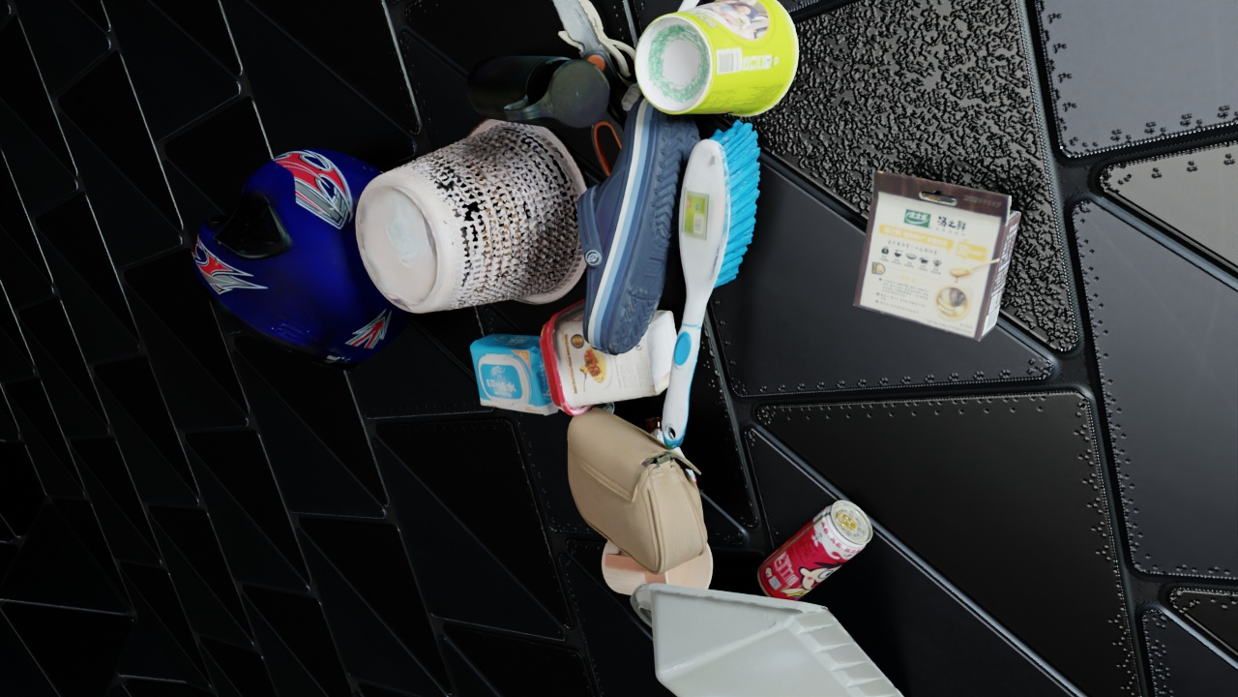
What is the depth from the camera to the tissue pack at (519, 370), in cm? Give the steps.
Edges: (471, 343), (557, 412)
Actual size parallel to the image plane ≈ 13.6 cm
Size in the image = √((557 − 471)² + (412 − 343)²) = 110 px
Focal length ≈ 890 px
Depth = focal length × actual size ÷ size in the image = 890 × 13.6 ÷ 110 = 110.0 cm
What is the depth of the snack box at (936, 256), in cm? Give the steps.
Edges: (864, 240), (1009, 268)
Actual size parallel to the image plane ≈ 12.3 cm
Size in the image = √((1009 − 864)² + (268 − 240)²) = 148 px
Depth = focal length × actual size ÷ size in the image = 890 × 12.3 ÷ 148 = 74.0 cm
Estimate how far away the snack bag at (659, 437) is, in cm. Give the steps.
Edges: (649, 418), (697, 484)
Actual size parallel to the image plane ≈ 9.4 cm
Size in the image = √((697 − 649)² + (484 − 418)²) = 82 px
Depth = focal length × actual size ÷ size in the image = 890 × 9.4 ÷ 82 = 102.0 cm
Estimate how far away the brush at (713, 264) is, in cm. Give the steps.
Edges: (719, 131), (680, 446)
Actual size parallel to the image plane ≈ 31.1 cm
Size in the image = √((719 − 680)² + (446 − 131)²) = 317 px
Depth = focal length × actual size ÷ size in the image = 890 × 31.1 ÷ 317 = 87.3 cm
